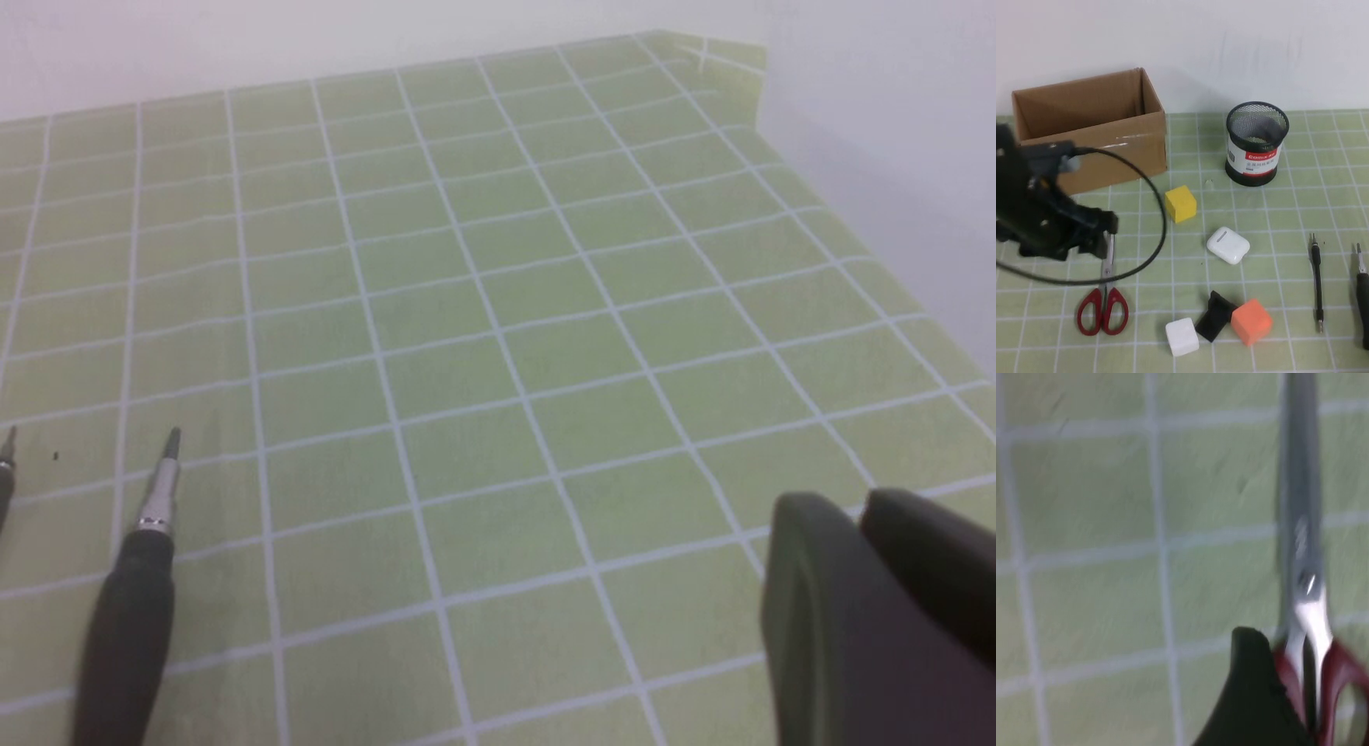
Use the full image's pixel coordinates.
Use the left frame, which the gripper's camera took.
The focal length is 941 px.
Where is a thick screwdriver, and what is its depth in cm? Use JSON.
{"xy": [134, 622], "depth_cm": 27.6}
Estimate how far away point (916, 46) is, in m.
0.588
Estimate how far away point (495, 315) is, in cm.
38.7
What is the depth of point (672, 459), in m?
0.325
